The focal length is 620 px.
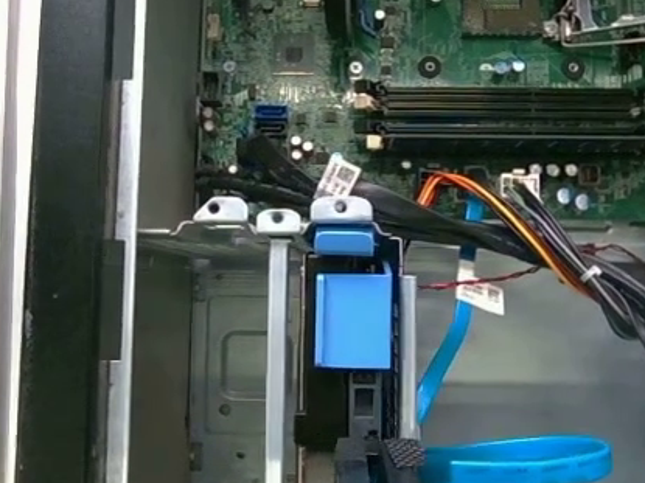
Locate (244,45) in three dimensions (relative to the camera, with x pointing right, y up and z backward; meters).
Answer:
(-0.041, 0.104, -0.325)

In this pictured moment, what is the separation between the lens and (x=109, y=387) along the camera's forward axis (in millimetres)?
164

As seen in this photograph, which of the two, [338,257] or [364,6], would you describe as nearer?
[338,257]

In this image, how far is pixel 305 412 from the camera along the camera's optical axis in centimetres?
17.7

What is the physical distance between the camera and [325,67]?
32.3 cm

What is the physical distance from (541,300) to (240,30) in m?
0.216

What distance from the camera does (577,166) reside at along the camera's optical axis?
1.009 feet

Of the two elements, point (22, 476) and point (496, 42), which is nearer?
point (22, 476)

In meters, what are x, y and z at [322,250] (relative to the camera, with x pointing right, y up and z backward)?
(0.000, -0.003, -0.173)

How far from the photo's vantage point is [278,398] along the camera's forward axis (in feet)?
0.575

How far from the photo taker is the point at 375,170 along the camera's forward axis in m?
0.315

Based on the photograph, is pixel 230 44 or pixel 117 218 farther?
pixel 230 44

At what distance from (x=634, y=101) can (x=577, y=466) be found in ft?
0.686

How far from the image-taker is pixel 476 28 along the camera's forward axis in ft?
1.045

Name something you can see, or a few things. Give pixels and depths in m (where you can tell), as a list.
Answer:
- light-blue data cable [512, 462]
- disk [352, 319]: 0.173 m
- drive cage [278, 364]: 0.176 m

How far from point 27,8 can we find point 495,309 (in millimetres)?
308

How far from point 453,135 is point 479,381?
130 millimetres

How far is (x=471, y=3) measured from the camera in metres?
0.321
